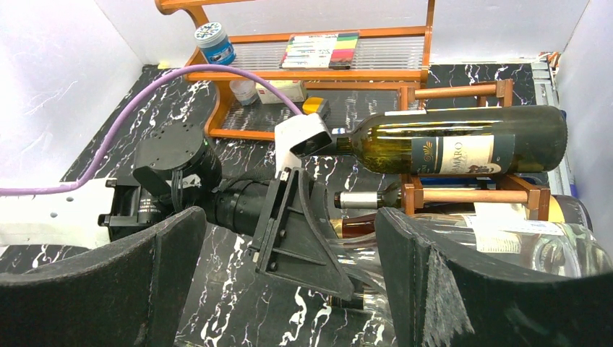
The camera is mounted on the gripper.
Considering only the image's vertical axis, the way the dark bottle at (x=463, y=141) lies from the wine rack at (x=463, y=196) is up.
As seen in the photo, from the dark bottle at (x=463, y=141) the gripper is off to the left.
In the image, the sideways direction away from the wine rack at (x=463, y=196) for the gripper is left.
